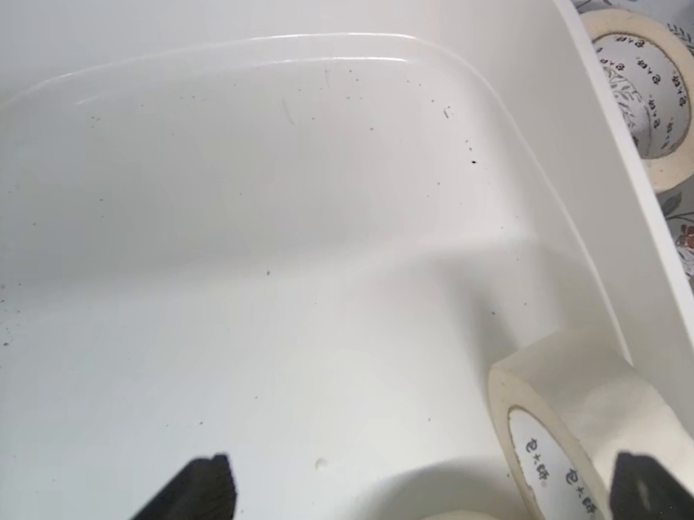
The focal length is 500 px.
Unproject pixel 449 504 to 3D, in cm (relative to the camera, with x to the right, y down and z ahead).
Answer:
(5.0, 10.7, 24.4)

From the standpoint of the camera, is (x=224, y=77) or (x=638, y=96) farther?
(x=638, y=96)

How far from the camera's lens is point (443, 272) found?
0.26m

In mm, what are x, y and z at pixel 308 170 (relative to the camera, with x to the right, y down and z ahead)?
(-18, -44, 257)

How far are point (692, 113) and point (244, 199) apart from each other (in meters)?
0.27

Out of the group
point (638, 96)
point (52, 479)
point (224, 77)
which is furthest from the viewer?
point (638, 96)

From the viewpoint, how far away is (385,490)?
0.24 metres

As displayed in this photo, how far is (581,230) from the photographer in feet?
0.71

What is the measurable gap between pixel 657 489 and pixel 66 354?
0.781 ft

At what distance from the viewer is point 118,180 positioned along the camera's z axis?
253 mm

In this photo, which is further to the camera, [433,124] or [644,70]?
[644,70]

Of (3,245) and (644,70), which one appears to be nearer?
(3,245)

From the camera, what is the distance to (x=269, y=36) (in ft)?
0.83

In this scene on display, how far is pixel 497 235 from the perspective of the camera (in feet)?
0.84

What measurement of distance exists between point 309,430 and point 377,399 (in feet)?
0.11

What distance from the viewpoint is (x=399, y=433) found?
24.8 centimetres

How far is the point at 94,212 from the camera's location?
251 mm

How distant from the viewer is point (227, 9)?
23.8cm

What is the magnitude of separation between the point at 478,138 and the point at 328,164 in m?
0.08

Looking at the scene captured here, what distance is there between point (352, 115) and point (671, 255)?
16.4 centimetres

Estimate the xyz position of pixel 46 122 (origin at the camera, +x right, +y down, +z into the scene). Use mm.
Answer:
(-141, -64, 254)

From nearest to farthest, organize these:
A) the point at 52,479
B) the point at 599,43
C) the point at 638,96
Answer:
1. the point at 52,479
2. the point at 599,43
3. the point at 638,96

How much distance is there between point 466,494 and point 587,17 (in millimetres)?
265
